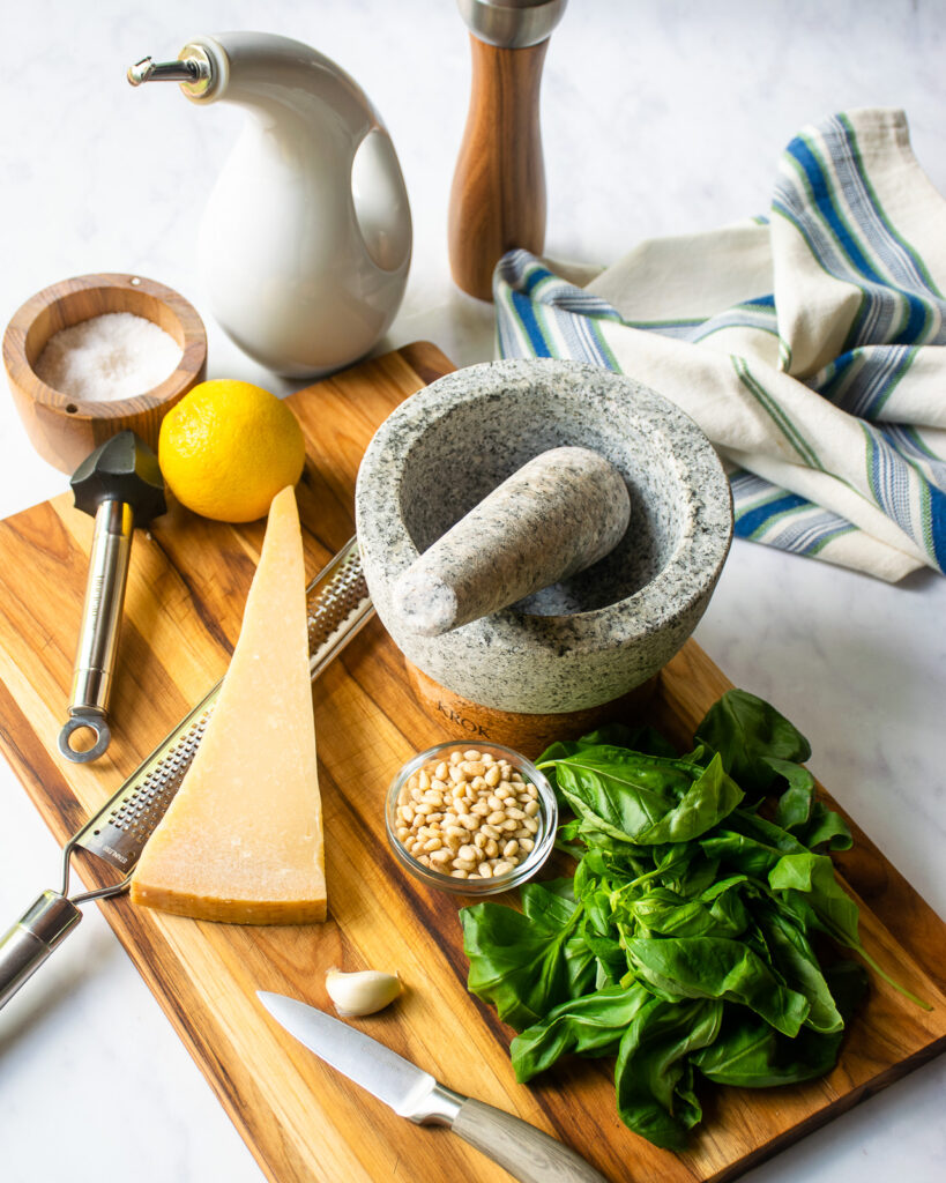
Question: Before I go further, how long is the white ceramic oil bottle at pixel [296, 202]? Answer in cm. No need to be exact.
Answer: around 17 centimetres

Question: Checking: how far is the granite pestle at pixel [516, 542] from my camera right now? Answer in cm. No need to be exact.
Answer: Estimated at 69 centimetres.

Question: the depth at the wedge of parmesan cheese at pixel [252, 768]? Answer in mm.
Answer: I'd say 760 millimetres.

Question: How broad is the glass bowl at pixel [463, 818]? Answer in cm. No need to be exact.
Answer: Something like 7 centimetres.

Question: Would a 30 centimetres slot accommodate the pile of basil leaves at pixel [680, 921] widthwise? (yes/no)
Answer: yes

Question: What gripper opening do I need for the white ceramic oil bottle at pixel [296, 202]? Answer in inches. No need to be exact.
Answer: 4 inches or so.

